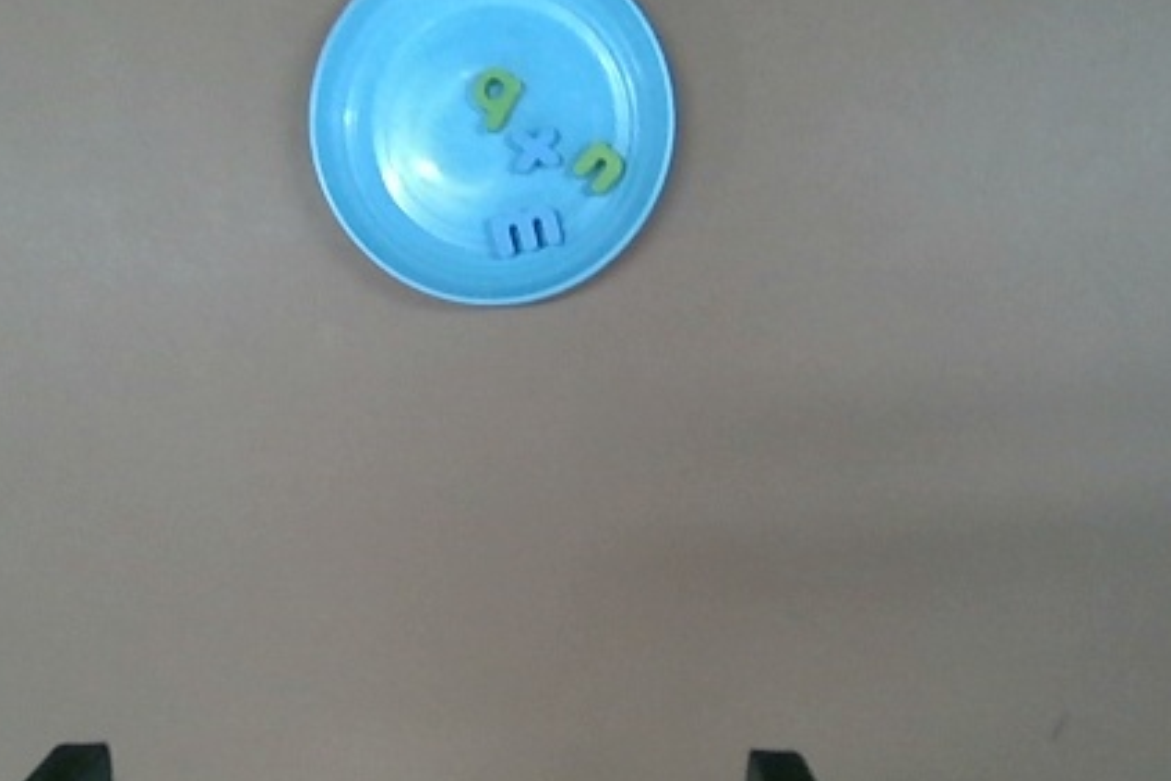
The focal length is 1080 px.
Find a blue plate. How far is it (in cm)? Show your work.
Position in the image: (491, 103)
Edge pixels: (311, 119), (674, 119)
Size in the image = 674 − 311 = 363 px
Actual size ≈ 20.0 cm
Distance = focal length × actual size ÷ size in the image = 1080 × 20.0 ÷ 363 = 59.5 cm
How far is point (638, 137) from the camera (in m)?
0.60
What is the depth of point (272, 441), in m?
0.63
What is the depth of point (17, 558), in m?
0.64
